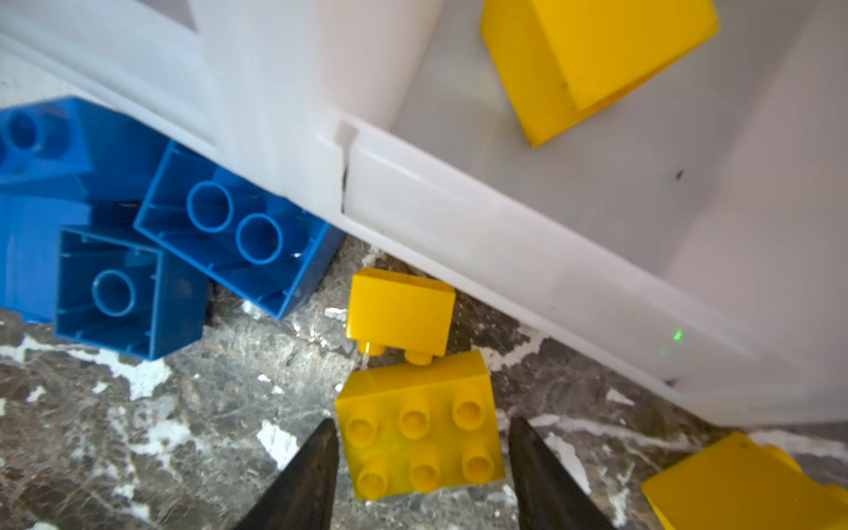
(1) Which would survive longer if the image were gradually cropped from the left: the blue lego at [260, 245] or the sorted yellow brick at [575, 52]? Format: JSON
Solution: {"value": "the sorted yellow brick"}
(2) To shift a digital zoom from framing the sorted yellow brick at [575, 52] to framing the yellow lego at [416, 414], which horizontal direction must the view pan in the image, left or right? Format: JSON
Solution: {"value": "left"}
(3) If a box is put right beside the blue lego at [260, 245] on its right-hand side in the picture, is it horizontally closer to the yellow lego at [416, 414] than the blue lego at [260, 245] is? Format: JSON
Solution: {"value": "yes"}
